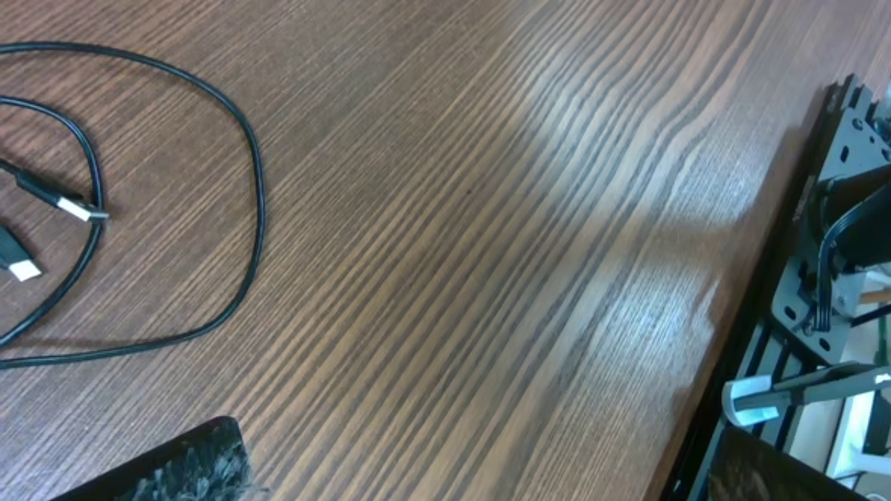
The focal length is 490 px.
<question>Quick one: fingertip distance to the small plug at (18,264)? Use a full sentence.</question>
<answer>The small plug at (18,264) lies roughly 0.213 m from the fingertips.</answer>
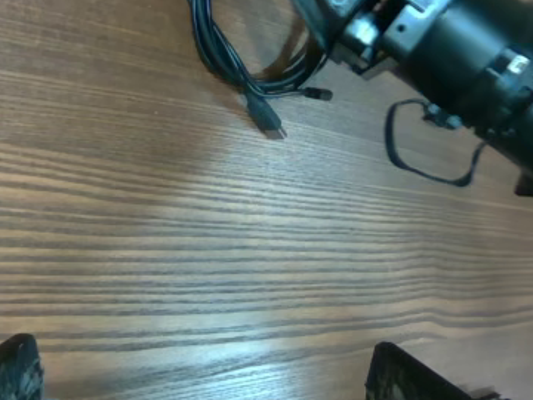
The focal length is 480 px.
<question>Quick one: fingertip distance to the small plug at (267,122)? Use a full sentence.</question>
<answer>The small plug at (267,122) lies roughly 0.253 m from the fingertips.</answer>
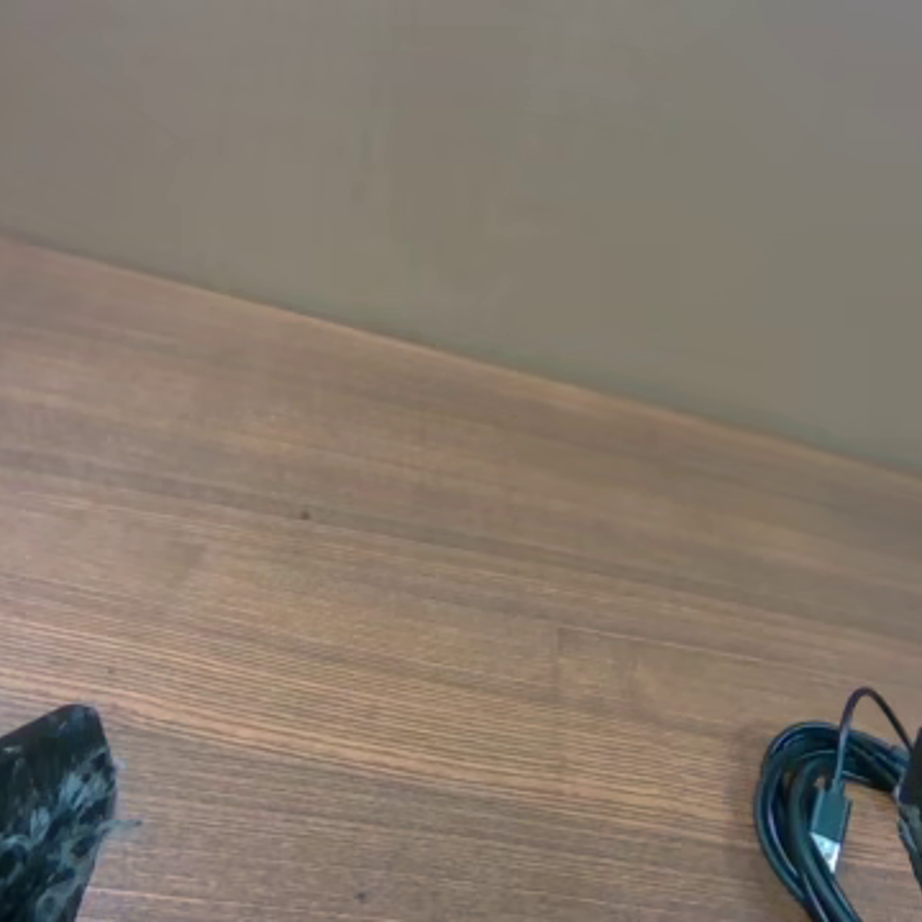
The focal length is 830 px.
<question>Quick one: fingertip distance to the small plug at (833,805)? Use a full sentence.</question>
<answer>The small plug at (833,805) lies roughly 0.274 m from the fingertips.</answer>
